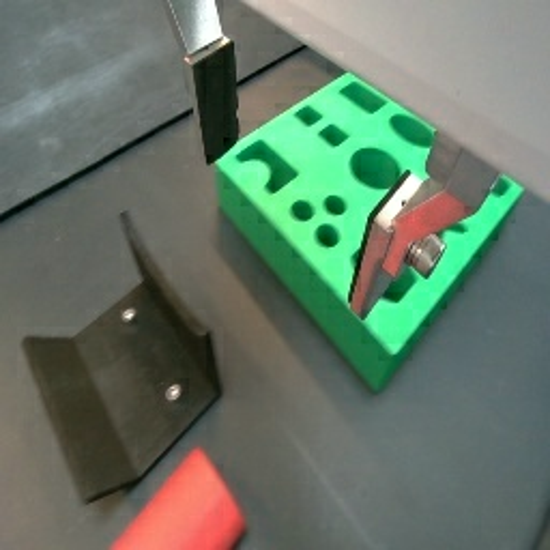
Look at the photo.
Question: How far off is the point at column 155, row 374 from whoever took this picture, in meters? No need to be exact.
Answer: approximately 0.28 m

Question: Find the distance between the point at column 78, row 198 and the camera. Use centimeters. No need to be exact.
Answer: approximately 39 cm

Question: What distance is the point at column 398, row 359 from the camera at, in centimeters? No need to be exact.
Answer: approximately 27 cm

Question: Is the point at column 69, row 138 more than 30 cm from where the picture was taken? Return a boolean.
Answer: true

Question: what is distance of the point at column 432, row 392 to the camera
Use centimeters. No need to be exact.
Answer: approximately 28 cm

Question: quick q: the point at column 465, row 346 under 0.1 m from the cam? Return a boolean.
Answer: false

